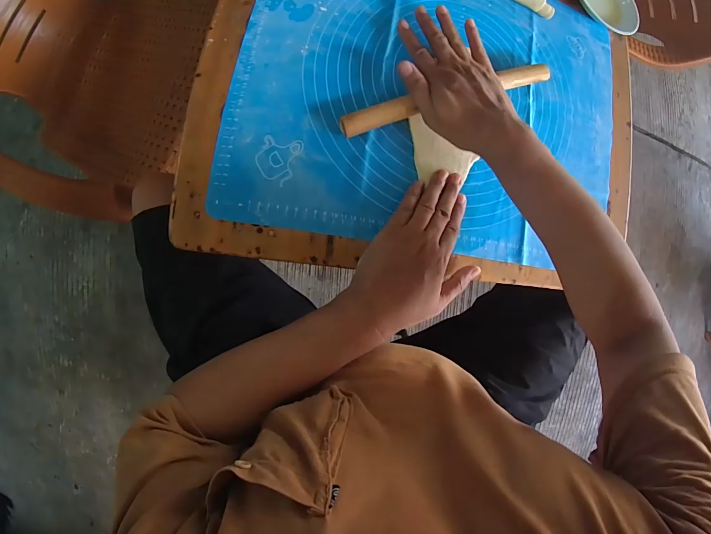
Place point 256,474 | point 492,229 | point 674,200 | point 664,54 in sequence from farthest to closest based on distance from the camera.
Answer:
point 674,200, point 664,54, point 492,229, point 256,474

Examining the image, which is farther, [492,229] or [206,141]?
[492,229]

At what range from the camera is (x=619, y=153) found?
45.3cm

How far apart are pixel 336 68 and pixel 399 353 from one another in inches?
12.36

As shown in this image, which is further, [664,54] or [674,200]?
[674,200]

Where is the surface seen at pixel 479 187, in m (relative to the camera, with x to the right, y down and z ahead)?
(0.138, -0.090, 0.416)

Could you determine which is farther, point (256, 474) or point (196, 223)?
point (196, 223)

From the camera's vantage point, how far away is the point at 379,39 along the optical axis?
383 millimetres

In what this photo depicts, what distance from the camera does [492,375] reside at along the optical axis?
50.7cm

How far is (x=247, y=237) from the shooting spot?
1.275ft

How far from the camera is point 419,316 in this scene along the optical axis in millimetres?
373

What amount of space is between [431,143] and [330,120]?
11.1cm

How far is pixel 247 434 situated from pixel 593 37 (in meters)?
0.680

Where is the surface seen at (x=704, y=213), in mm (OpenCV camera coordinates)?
(1545, -247, 1198)

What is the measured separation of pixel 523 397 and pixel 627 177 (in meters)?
0.356

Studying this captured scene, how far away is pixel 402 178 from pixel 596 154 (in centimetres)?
28.8

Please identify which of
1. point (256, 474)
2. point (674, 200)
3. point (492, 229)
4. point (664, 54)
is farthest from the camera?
point (674, 200)

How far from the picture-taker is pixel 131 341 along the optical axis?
950 mm

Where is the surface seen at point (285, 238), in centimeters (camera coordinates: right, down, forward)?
(-7.2, -2.9, 39.3)

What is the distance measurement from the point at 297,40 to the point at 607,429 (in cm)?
48.4

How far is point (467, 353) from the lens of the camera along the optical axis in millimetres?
551

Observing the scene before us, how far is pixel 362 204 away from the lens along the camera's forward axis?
40.2cm

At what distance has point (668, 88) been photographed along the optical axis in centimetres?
113.4
